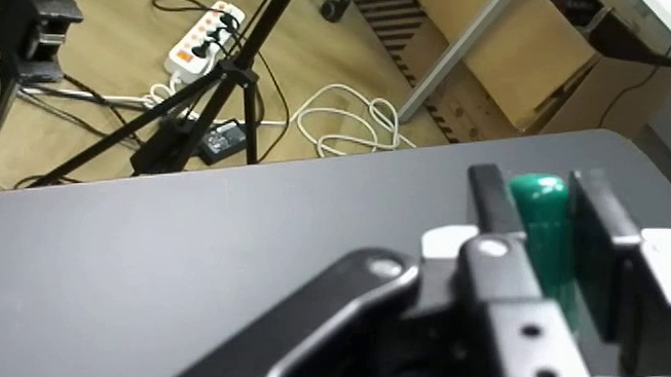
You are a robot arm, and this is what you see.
Depth of the spot at pixel (649, 333) from the viewer?

The camera is 0.11 m from the spot at pixel (649, 333).

In terms of depth, which comes first from the camera: the spot at pixel (310, 62) or the spot at pixel (223, 67)?

That would be the spot at pixel (223, 67).

So how far away from us is the spot at pixel (268, 155) in this picture?

1.71 m, roughly.

